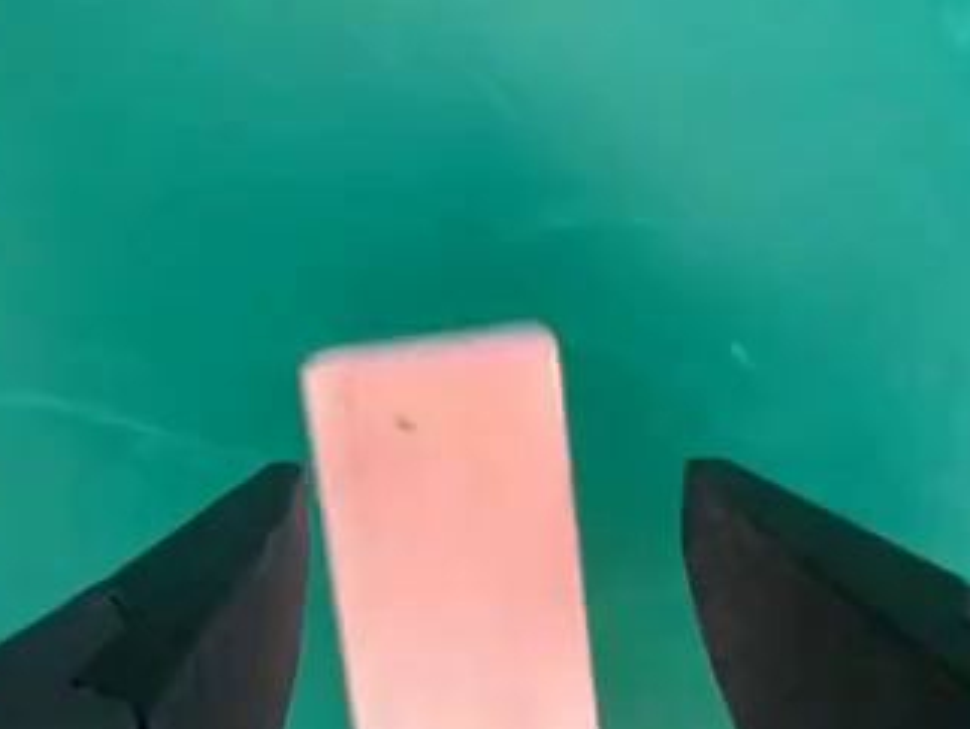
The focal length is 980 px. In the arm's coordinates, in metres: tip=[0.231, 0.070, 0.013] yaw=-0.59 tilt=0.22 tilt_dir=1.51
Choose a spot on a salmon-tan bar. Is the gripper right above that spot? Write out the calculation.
Salmon-tan bar: at (454, 600)
Where the gripper would land: (492, 498)
Gap right in the picture ~ -0.004 m
Gap up in the picture ~ -0.010 m
Picture right, in the arm's axes = (cos(yaw), sin(yaw)) = (cos(-0.59), sin(-0.59)) = (0.831, -0.556)
Picture up, in the arm's axes = (-sin(yaw), cos(yaw)) = (0.556, 0.831)
Move = gap right * picture right + gap up * picture up = -0.004 * (0.831, -0.556) + (-0.010) * (0.556, 0.831) = (-0.009, -0.006) m
New position = tip + move = (0.231, 0.070) + (-0.009, -0.006) = (0.222, 0.064) m
Distance to move = sqrt((-0.009)**2 + (-0.006)**2) = 0.011 m
Lined up (within 0.02 m)? 0.011 < 0.02, so yes
